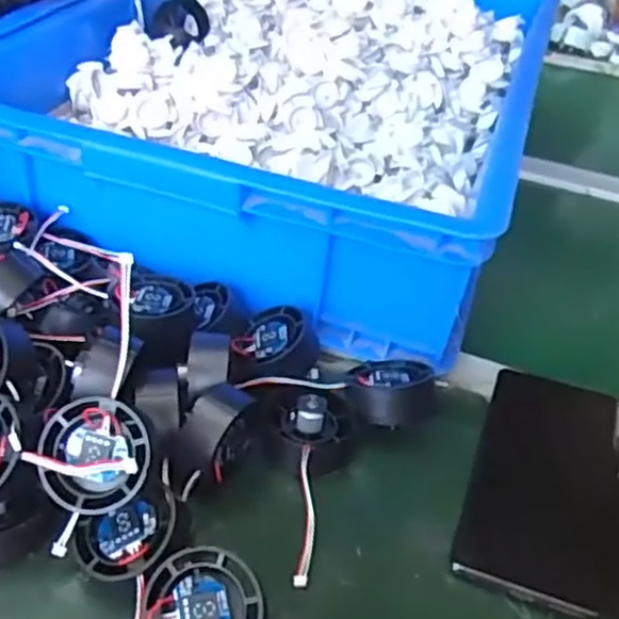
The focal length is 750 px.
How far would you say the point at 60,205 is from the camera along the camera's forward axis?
1.738 ft

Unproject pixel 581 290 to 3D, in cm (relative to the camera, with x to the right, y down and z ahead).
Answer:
(51.3, -3.6, 146.8)

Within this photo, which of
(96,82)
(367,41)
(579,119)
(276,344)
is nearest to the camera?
(276,344)

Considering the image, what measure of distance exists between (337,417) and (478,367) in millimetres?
120

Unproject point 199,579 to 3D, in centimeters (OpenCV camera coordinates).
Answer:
(-4.9, 12.1, 33.6)

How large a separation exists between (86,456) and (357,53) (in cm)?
51.0

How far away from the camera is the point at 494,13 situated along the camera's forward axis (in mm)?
837

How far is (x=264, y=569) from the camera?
0.379 metres

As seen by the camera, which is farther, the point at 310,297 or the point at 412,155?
the point at 412,155

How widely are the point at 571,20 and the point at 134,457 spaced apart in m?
0.994

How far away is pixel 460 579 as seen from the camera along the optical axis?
38.9 cm

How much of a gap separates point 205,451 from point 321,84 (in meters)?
0.440

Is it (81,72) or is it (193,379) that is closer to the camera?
(193,379)

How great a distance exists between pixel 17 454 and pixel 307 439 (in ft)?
0.538

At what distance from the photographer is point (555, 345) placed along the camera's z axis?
1.538 metres

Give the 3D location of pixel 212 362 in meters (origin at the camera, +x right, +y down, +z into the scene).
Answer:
(-0.056, 0.031, 0.433)

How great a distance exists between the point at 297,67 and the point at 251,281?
0.307 meters

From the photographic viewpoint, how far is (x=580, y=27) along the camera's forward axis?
3.554ft

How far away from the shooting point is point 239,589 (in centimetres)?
33.3

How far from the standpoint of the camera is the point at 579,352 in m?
1.516

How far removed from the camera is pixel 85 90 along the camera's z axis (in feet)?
2.175

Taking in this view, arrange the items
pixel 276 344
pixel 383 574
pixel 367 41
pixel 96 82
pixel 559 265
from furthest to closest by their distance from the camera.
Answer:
1. pixel 559 265
2. pixel 367 41
3. pixel 96 82
4. pixel 276 344
5. pixel 383 574
